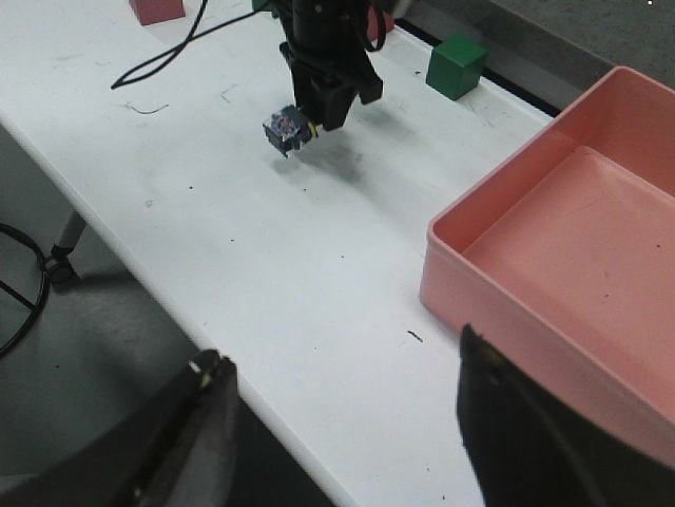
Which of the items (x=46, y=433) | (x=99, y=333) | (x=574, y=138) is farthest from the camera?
(x=99, y=333)

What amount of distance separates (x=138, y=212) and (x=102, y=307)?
2.783 feet

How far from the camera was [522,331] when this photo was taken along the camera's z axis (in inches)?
14.75

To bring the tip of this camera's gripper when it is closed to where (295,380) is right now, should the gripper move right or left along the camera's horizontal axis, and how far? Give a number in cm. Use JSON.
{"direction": "left", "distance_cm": 3.4}

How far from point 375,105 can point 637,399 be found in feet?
1.387

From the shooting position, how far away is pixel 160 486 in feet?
0.243

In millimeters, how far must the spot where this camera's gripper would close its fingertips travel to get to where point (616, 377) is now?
282

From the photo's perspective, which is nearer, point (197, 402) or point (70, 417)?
point (197, 402)

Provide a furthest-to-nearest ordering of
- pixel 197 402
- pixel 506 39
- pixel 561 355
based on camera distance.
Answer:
pixel 506 39
pixel 561 355
pixel 197 402

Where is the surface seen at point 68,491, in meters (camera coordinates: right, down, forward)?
(-0.033, 0.031, 0.065)

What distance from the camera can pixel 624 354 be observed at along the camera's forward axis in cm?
44.7

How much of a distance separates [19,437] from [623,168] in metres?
1.187

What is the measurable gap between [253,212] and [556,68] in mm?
375

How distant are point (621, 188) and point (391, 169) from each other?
0.246 metres

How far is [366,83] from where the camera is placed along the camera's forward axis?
452mm

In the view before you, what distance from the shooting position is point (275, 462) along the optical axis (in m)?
1.079

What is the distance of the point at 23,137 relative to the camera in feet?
1.842

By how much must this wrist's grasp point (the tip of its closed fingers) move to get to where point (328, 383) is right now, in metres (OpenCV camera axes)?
(-0.008, 0.084, 0.307)

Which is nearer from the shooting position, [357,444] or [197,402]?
[197,402]

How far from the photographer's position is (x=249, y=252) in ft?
1.620

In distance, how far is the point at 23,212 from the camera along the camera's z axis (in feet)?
4.582

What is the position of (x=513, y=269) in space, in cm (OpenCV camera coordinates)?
(16.9, 2.7, 49.2)

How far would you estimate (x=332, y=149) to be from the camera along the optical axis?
58.1 centimetres

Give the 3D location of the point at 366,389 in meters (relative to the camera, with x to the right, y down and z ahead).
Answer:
(0.026, 0.120, 0.423)

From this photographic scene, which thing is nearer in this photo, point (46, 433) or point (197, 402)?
point (197, 402)

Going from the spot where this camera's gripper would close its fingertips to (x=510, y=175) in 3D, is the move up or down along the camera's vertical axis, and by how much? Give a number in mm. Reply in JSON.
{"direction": "up", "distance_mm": 90}

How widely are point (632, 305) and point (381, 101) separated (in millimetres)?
349
